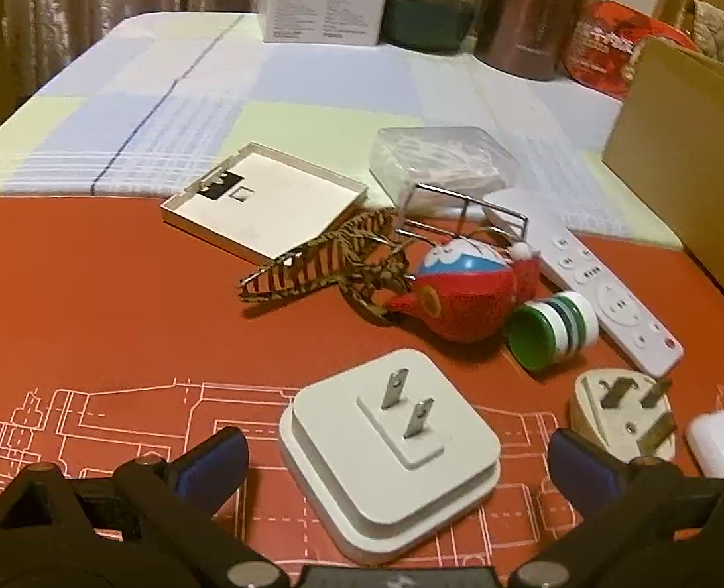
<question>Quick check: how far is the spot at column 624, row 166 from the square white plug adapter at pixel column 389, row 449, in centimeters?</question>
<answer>Roughly 35.3 centimeters in a straight line.</answer>
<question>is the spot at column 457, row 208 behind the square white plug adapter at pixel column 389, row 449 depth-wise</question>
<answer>Yes.</answer>
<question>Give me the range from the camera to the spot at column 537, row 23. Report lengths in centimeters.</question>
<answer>Roughly 49.5 centimeters from the viewpoint.</answer>
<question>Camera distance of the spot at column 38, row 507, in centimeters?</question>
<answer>Close to 7.6 centimeters.</answer>
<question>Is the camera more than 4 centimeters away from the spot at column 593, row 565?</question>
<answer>Yes.</answer>
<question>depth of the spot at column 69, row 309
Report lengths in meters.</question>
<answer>0.208 meters, roughly.</answer>
